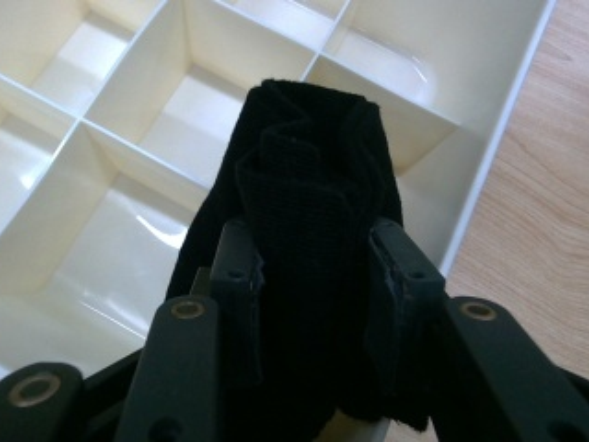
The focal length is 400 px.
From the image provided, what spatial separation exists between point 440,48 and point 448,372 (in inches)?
6.65

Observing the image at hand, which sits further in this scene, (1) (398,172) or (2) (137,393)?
(1) (398,172)

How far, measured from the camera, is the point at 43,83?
0.569ft

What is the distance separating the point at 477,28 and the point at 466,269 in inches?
4.06

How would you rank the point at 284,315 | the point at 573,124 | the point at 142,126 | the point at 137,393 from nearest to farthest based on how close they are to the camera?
the point at 137,393
the point at 284,315
the point at 142,126
the point at 573,124

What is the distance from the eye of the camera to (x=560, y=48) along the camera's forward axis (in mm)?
220

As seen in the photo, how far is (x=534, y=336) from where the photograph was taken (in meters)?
0.181

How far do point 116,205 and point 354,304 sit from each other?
0.395ft

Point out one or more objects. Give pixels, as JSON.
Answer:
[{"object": "folded black cloth", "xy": [311, 166]}]

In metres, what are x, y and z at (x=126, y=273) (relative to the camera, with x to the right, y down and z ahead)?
(-0.070, 0.022, 0.161)

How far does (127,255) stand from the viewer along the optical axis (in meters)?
0.163

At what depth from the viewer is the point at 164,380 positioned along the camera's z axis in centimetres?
5.3

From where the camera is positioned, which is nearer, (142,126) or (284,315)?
(284,315)

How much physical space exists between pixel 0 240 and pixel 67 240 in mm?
40

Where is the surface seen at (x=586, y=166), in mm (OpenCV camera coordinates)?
(144, -27, 205)

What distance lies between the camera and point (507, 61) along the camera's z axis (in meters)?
0.132

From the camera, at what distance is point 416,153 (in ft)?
0.548

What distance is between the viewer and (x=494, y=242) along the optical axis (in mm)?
189
